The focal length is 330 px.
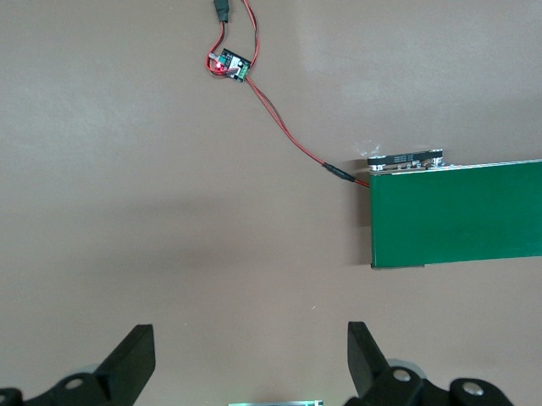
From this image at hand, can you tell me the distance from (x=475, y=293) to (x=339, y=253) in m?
0.27

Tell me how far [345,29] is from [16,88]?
0.55 meters

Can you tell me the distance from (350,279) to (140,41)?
0.54 m

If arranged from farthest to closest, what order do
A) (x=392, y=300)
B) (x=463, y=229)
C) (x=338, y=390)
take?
1. (x=338, y=390)
2. (x=392, y=300)
3. (x=463, y=229)

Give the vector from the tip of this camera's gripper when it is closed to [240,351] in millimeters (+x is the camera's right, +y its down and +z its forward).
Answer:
(-54, 223, 479)

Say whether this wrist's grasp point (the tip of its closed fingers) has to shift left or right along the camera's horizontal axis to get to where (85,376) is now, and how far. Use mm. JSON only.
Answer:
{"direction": "left", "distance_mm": 52}

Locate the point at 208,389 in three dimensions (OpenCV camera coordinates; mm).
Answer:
(-133, 374, 666)

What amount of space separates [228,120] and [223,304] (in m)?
0.34

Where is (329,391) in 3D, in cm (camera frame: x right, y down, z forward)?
(11.3, 37.2, 65.6)

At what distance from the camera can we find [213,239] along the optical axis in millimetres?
594

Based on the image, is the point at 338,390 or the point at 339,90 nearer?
the point at 339,90

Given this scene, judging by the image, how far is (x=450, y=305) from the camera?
605mm

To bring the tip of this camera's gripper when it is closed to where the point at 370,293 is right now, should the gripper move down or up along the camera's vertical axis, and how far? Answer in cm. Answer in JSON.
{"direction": "down", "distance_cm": 9.9}

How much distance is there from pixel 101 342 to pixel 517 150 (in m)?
0.84

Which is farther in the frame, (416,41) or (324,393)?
(324,393)

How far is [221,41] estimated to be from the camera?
0.52 meters

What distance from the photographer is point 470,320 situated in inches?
24.03

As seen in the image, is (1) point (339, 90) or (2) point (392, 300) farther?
(2) point (392, 300)

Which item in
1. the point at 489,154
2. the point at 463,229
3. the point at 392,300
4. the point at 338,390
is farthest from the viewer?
the point at 338,390

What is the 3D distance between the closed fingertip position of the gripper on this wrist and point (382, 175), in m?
0.38

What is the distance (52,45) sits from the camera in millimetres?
530

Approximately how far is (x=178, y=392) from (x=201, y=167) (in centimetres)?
46.7

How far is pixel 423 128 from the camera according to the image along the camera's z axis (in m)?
0.54

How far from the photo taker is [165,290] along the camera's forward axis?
620 millimetres

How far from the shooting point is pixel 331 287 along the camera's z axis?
0.60 meters

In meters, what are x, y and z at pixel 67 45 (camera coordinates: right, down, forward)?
(-0.336, -0.263, 0.529)

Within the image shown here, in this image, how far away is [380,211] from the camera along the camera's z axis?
0.50 m
